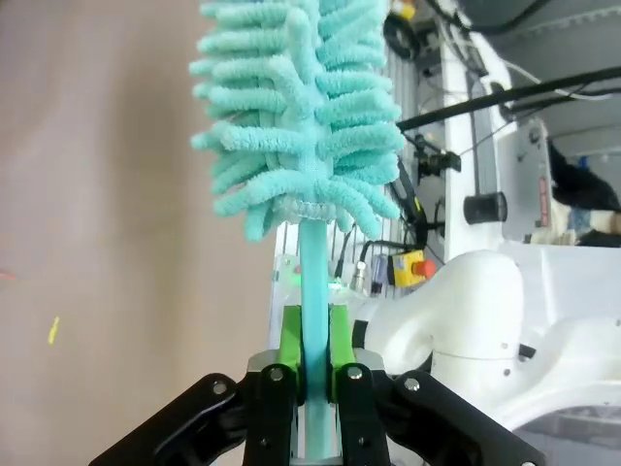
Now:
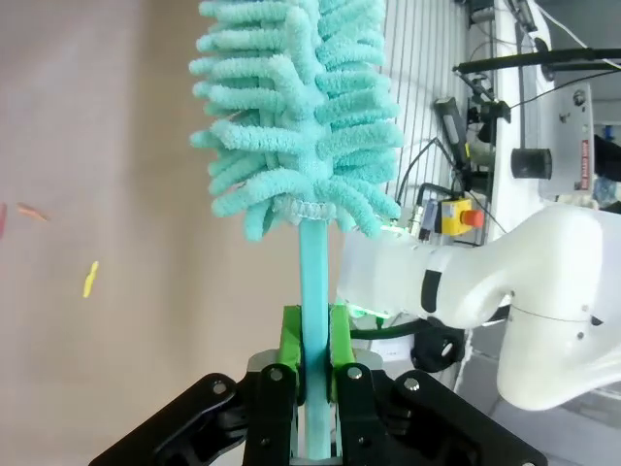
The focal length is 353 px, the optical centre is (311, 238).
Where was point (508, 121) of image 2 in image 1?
[458, 170]
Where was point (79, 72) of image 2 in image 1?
[40, 166]
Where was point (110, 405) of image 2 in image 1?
[70, 430]
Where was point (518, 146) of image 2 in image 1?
[472, 192]
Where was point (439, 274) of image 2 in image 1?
[366, 323]
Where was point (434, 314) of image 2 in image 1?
hidden
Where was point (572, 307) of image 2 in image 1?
[492, 345]
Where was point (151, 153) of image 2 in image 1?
[97, 231]
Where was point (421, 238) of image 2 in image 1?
[374, 291]
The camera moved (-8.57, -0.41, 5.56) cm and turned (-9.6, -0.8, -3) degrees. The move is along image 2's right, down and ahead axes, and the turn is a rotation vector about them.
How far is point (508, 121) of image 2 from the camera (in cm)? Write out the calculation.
Same point in image 1: (458, 170)
Lens distortion: too large to triangulate
Depth ≈ 75.6 cm
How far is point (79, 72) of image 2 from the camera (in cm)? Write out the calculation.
Same point in image 1: (40, 166)
Lens distortion: too large to triangulate
Depth ≈ 20.9 cm
